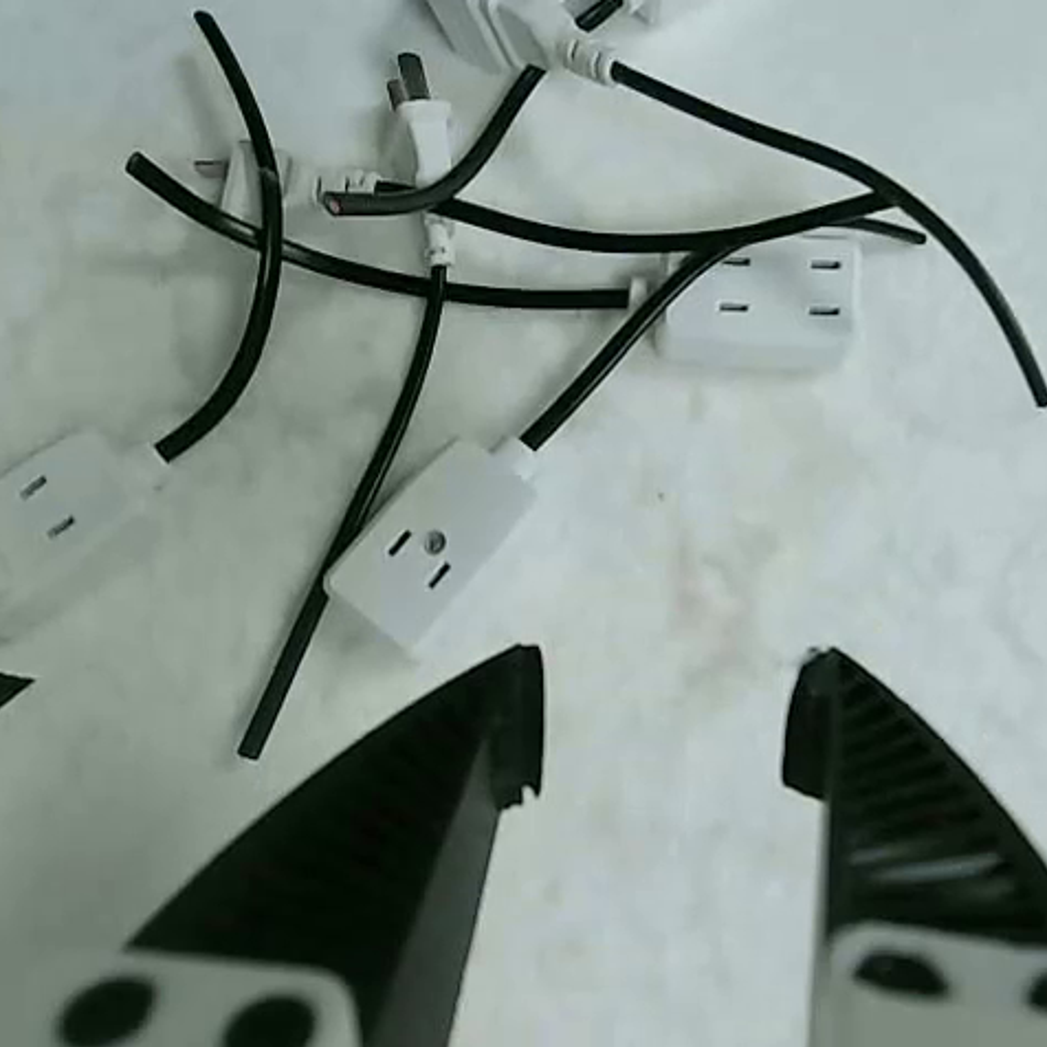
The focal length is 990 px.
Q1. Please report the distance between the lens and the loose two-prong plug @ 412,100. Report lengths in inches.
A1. 9.9 in

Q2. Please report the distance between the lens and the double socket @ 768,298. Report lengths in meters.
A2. 0.238 m

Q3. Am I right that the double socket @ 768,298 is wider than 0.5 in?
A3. yes

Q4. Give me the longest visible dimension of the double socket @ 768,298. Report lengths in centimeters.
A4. 4.4 cm

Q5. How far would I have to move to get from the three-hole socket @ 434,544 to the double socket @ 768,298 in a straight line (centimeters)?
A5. 9.9 cm

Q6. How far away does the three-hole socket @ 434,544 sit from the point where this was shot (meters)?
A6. 0.228 m

